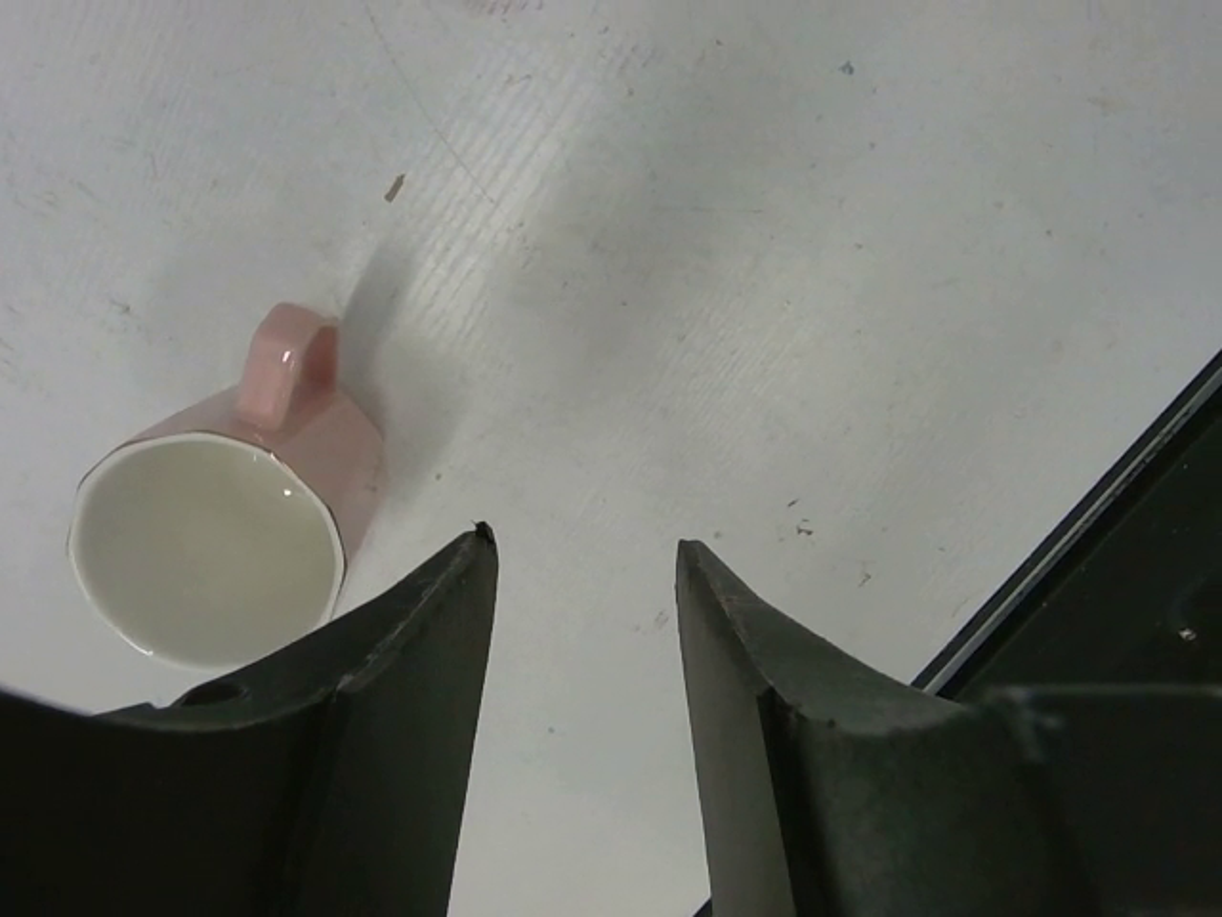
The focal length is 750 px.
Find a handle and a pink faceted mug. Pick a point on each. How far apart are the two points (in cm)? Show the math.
Handle: pixel (294, 344), depth ~ 22.1 cm
Pink faceted mug: pixel (218, 526), depth ~ 23.4 cm
Difference in the image plane ~ 6.2 cm
Depth difference = 23.4 - 22.1 = 1.3 cm
Distance = sqrt(difference in the image plane**2 + depth difference**2) = sqrt(6.2**2 + 1.3**2) = 6.3 cm
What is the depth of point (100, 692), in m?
0.370
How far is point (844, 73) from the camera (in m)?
0.293
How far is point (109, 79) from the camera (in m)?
0.279
